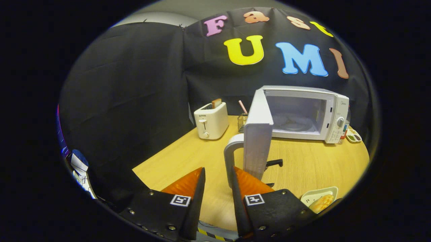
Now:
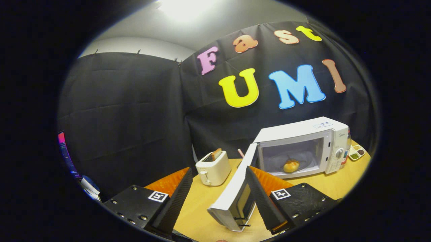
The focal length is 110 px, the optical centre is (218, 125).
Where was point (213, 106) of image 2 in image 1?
[215, 62]
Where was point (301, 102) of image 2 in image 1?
[304, 72]
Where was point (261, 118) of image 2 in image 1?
[263, 78]
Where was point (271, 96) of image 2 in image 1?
[276, 61]
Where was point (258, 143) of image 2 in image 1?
[264, 90]
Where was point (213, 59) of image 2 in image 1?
[221, 25]
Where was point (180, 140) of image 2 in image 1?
[177, 96]
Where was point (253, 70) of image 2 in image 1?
[261, 36]
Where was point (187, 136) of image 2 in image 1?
[184, 93]
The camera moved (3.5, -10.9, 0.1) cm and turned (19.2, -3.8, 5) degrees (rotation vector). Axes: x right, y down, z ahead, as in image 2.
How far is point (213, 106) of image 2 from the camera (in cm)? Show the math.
In image 1: (215, 62)
Lens distortion: too large to triangulate
Depth: about 91.3 cm
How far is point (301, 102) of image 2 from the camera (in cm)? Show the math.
In image 1: (304, 72)
Lens distortion: too large to triangulate
Depth: about 55.2 cm
